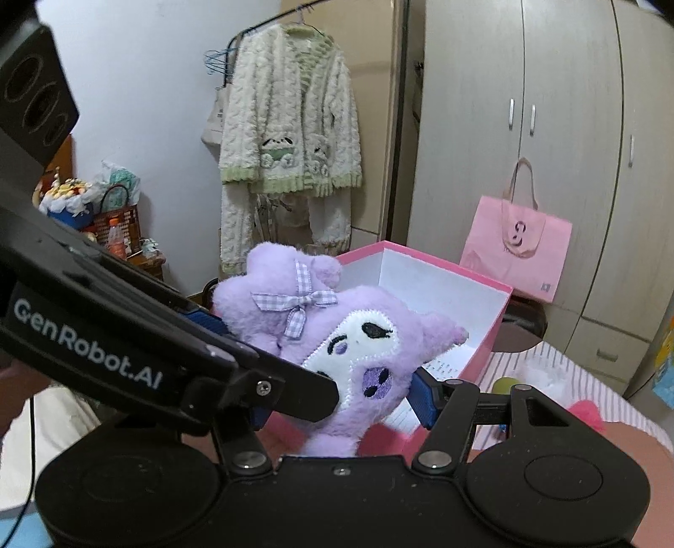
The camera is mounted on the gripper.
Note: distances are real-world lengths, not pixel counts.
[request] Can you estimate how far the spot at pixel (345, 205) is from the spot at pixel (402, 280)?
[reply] Somewhere around 0.920 m.
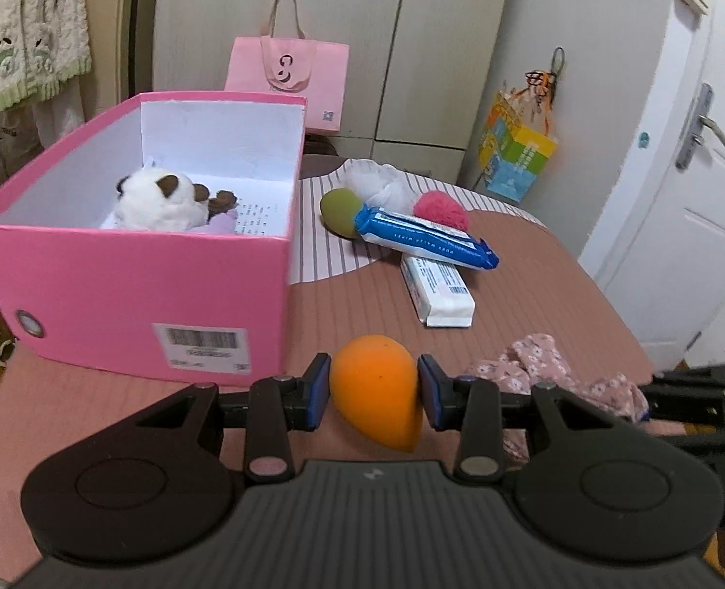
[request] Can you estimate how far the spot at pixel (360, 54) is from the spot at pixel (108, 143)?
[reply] Somewhere around 0.856 m.
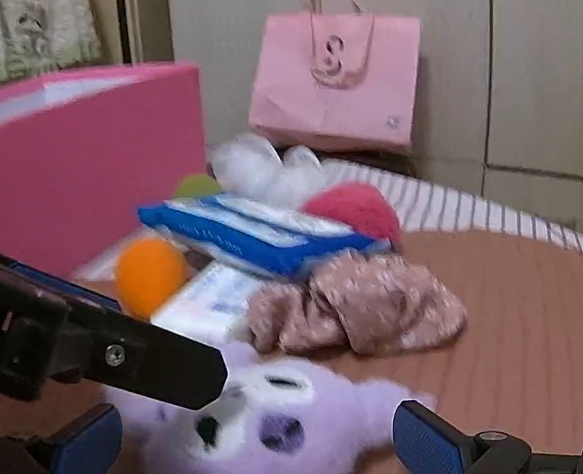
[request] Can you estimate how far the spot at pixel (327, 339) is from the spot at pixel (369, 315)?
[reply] Somewhere around 0.023 m.
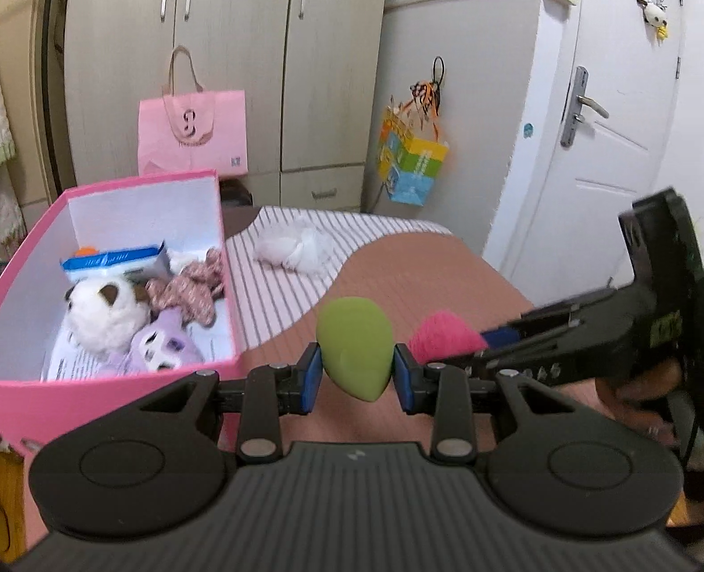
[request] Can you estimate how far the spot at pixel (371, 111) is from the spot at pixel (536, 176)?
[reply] Somewhere around 0.681 m.
